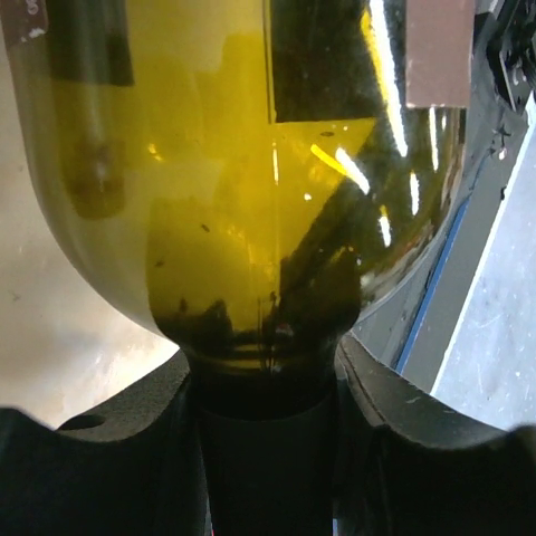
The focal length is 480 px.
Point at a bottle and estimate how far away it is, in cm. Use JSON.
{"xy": [247, 179], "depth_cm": 6.1}
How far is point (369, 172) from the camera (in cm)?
6.7
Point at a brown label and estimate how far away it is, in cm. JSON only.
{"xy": [27, 22], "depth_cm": 6.0}
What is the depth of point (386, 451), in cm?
6.9
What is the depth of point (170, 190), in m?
0.061
